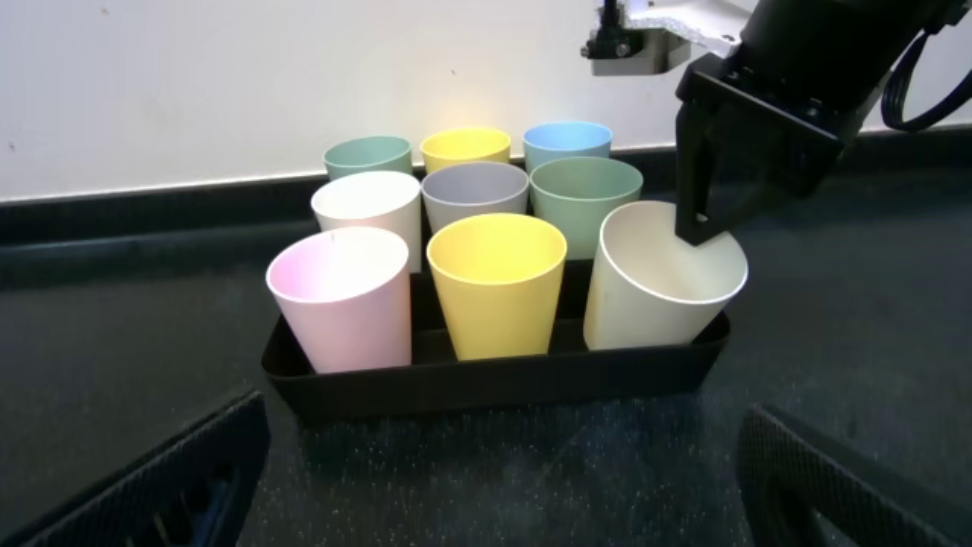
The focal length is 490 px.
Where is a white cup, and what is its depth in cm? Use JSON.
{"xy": [649, 257], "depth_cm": 29.1}
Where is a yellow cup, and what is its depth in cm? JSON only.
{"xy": [497, 251], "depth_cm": 31.2}
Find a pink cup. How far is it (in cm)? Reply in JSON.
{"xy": [339, 272], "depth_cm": 30.0}
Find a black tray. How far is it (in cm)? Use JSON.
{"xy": [568, 374], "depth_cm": 27.4}
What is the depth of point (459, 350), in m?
0.294
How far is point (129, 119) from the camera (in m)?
0.449
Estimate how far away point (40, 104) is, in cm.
43.8
